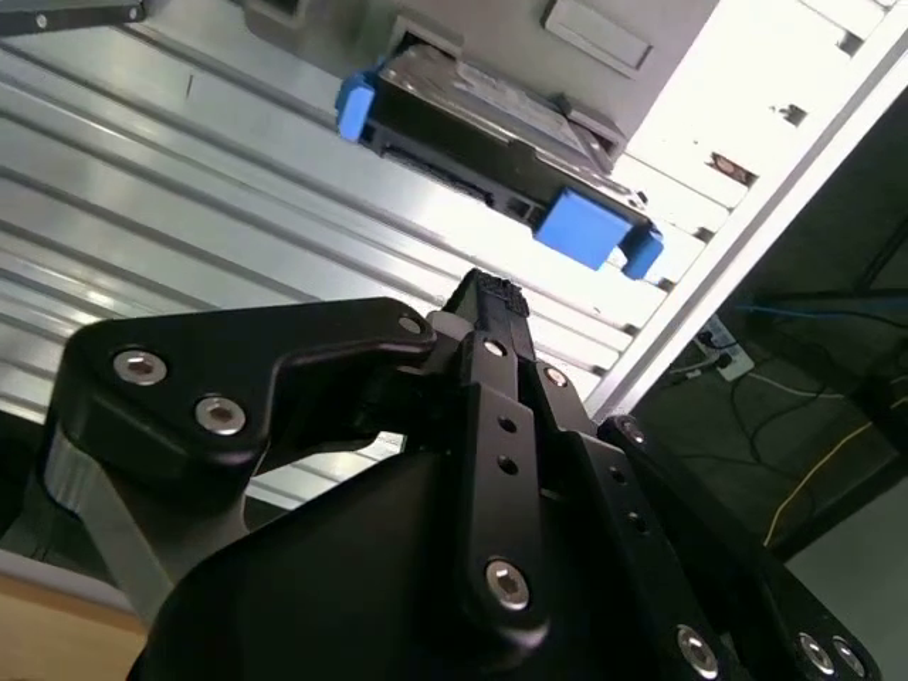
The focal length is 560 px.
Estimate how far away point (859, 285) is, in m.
1.23
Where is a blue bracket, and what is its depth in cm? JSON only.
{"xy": [578, 227], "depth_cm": 18.8}
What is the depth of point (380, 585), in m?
0.07
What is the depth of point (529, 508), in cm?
8.0
